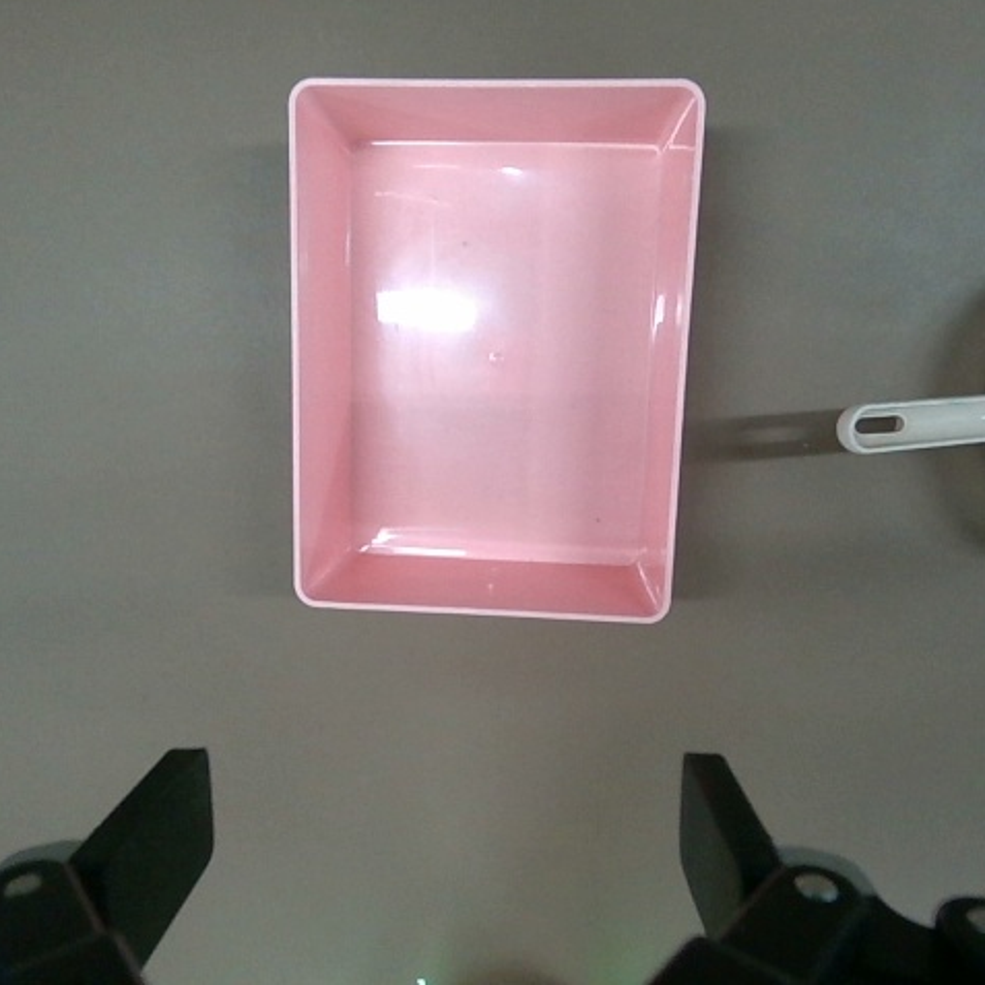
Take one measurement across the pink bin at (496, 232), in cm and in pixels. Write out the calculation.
Physical size ≈ 32.4 cm
Opposite edges: (493, 611), (496, 80)
Size in pixels = sqrt((496 - 493)^2 + (611 - 80)^2) = 531 px
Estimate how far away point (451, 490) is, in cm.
60.2
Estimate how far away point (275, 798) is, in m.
0.656
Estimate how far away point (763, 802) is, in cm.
62.8
